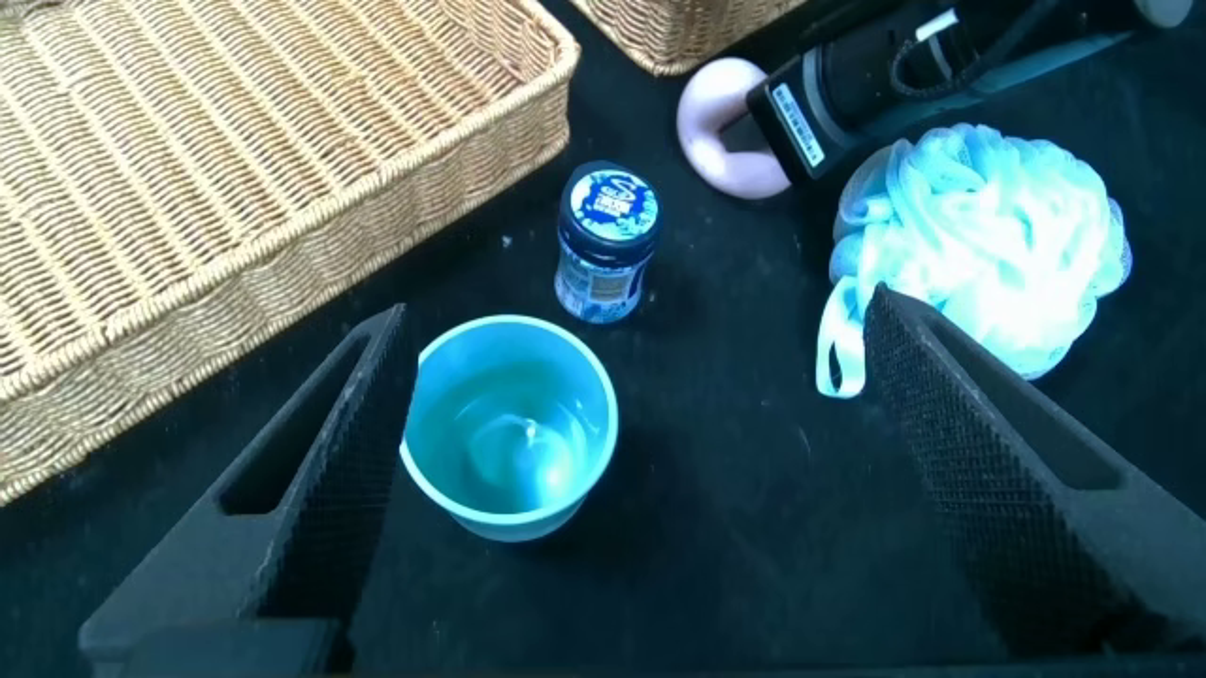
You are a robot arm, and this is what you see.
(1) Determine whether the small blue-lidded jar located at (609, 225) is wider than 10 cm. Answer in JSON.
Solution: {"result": false}
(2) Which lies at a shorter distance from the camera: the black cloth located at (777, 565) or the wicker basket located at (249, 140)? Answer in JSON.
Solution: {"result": "black cloth"}
